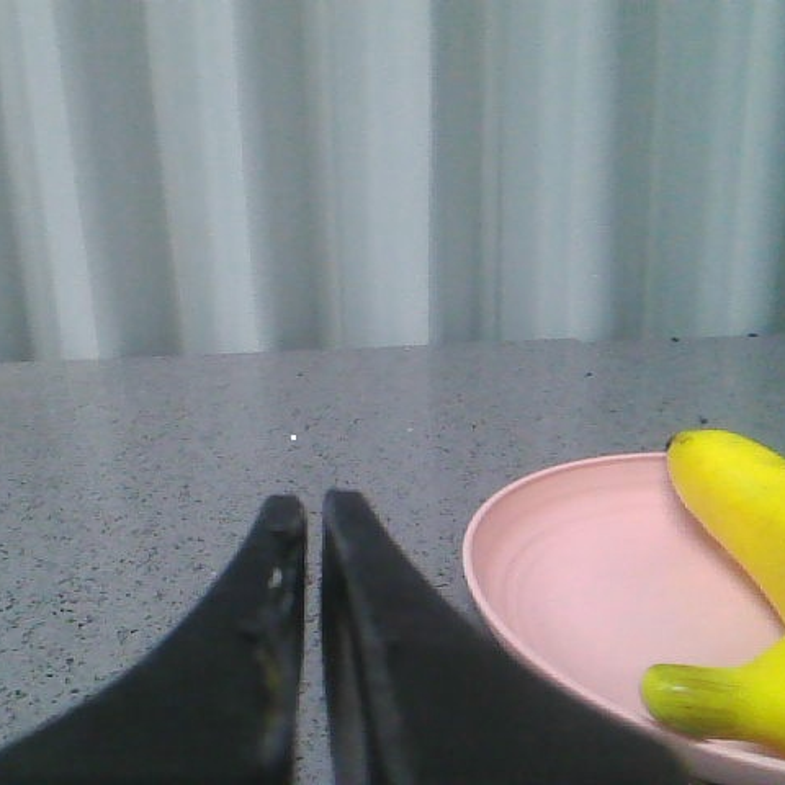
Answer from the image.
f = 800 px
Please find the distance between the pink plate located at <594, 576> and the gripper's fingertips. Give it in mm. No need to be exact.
252 mm

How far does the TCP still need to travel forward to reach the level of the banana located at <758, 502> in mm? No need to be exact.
164 mm

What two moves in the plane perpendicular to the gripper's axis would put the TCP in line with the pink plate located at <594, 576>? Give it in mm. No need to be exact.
right 119 mm, down 128 mm

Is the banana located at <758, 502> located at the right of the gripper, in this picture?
yes

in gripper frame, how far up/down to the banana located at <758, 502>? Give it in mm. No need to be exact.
down 83 mm

